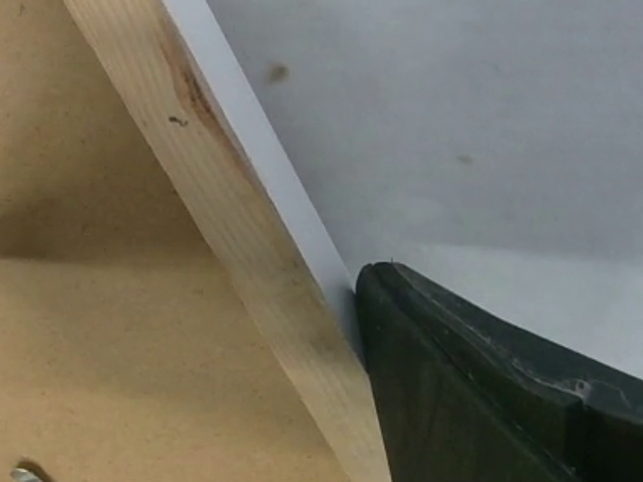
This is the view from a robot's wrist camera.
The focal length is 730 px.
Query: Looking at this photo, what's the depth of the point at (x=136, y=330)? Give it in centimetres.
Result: 16.4 centimetres from the camera.
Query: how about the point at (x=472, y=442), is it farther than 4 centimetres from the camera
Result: yes
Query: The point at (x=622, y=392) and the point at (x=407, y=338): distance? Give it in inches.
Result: That's roughly 1.6 inches.
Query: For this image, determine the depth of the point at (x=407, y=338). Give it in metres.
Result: It's about 0.124 metres away.
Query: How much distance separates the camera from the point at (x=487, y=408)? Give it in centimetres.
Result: The depth is 9.5 centimetres.
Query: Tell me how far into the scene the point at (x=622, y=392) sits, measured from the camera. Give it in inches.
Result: 3.5 inches or so.
